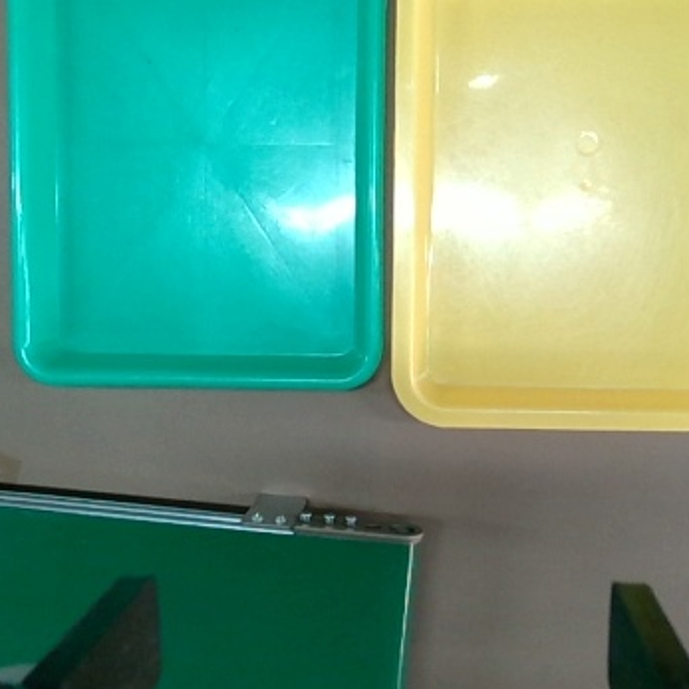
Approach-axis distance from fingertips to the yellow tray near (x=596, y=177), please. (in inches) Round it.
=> approx. 15 in
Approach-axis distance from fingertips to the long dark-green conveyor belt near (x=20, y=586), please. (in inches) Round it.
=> approx. 12 in
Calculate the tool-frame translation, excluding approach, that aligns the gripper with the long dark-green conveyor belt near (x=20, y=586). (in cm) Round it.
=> left: 26 cm, then down: 15 cm
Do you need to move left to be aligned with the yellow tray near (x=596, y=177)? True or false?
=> false
